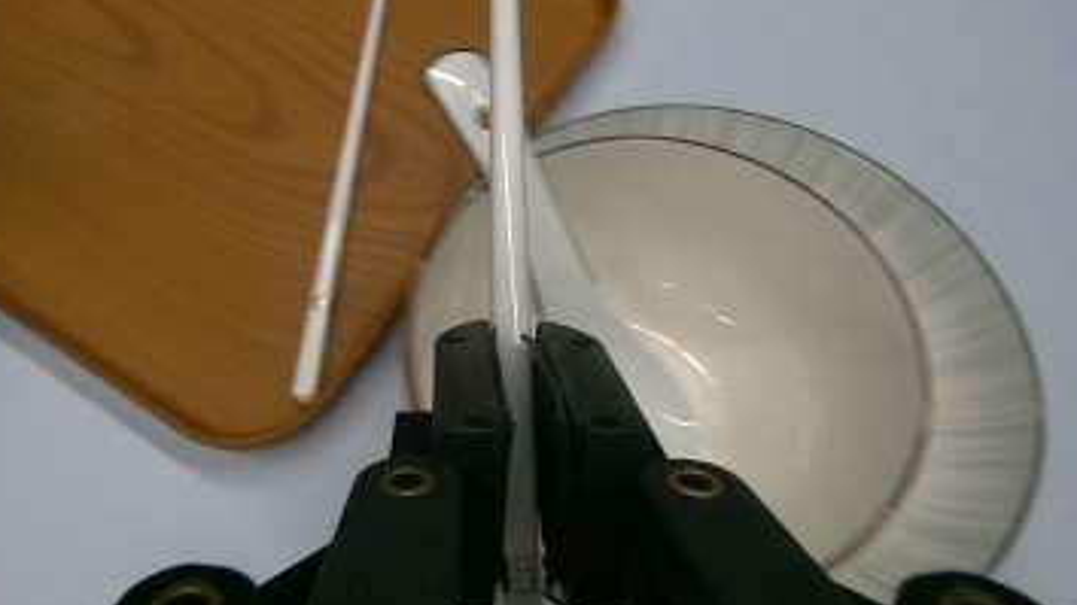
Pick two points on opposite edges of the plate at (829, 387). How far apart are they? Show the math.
Physical size ≈ 9.9 cm
Edges: (684, 386), (980, 259)
Apparent size = √((980 - 684)² + (386 - 259)²) = 322 px
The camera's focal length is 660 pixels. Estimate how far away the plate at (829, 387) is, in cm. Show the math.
Depth = focal length × physical size / apparent size = 660 × 9.9 / 322 = 20.3 cm
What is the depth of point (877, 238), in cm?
21.4
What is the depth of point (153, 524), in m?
0.207
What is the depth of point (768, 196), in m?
0.171
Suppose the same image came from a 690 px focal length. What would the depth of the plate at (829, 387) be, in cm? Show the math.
Depth = focal length × physical size / apparent size = 690 × 9.9 / 322 = 21.2 cm
